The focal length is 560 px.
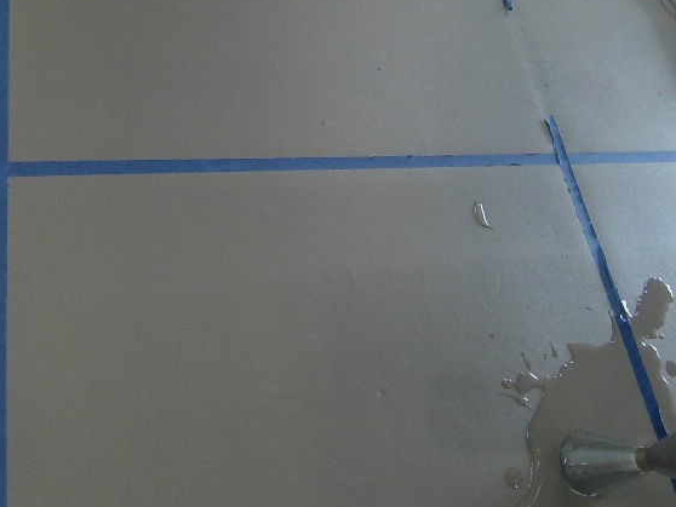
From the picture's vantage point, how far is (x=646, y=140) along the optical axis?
49.3cm

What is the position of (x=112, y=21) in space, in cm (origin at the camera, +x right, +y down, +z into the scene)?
(-15.4, -15.9, 38.5)

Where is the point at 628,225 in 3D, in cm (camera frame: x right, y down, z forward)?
(22.9, -2.2, 44.9)

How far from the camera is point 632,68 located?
52.5cm

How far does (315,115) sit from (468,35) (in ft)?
0.553

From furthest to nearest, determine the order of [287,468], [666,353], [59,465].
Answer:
[666,353] > [287,468] > [59,465]

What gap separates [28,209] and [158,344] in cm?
10.8

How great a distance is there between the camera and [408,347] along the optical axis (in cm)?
35.6

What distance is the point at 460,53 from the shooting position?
1.536 feet

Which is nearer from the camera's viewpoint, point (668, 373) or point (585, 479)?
point (585, 479)

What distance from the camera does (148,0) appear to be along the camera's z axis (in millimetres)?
400

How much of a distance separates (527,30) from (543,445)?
35.2cm

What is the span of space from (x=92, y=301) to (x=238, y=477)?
12.6 cm

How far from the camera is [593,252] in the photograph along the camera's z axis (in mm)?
428

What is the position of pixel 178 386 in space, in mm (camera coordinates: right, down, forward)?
(-88, 74, 308)

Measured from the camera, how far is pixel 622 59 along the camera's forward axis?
52.5 centimetres

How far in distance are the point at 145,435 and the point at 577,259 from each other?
32.0 centimetres

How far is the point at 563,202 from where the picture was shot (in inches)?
17.27

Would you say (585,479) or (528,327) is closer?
(585,479)

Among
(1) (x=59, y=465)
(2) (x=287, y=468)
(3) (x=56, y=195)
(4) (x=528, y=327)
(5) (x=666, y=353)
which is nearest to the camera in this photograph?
(1) (x=59, y=465)

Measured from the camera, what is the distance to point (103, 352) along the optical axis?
11.95 inches

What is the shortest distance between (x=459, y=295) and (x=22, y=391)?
0.266 metres

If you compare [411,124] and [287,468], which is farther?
[411,124]
